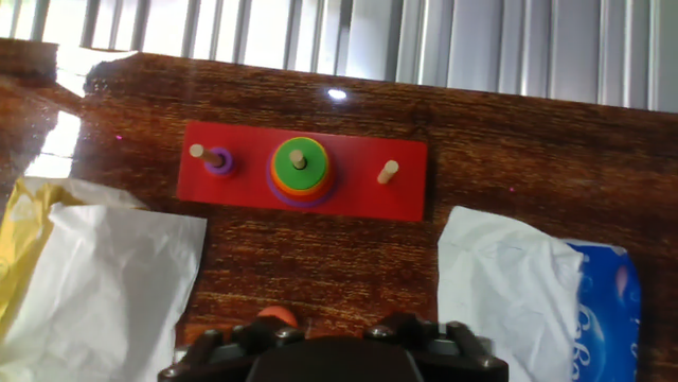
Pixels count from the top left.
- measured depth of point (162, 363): 33.3 cm
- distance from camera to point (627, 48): 36.7 cm
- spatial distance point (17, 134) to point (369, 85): 26.5 cm
